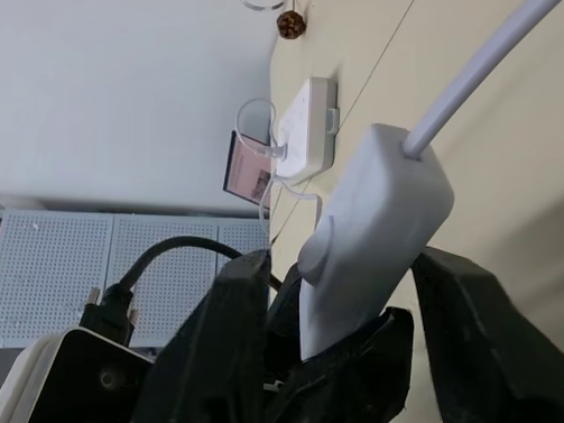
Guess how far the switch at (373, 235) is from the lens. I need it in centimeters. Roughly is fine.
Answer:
I'd say 8 cm.
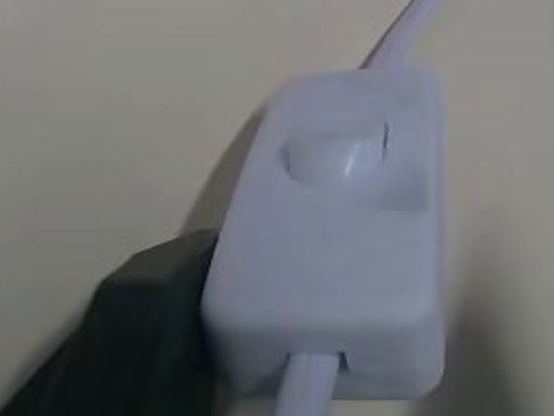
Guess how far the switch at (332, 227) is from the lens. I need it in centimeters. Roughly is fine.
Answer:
I'd say 9 cm.
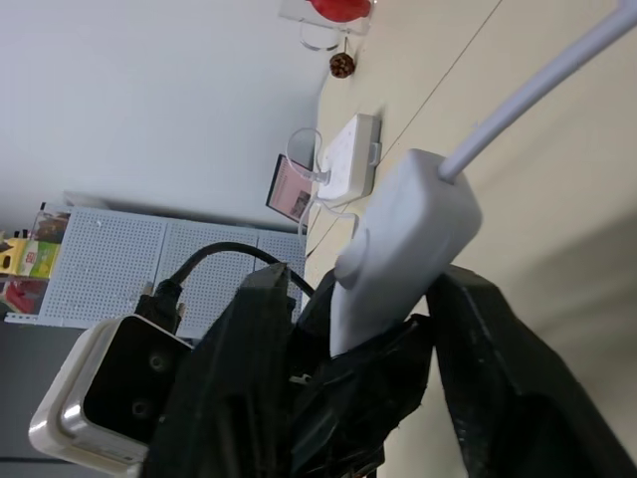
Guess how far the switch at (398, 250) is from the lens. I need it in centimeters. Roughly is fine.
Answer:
I'd say 8 cm.
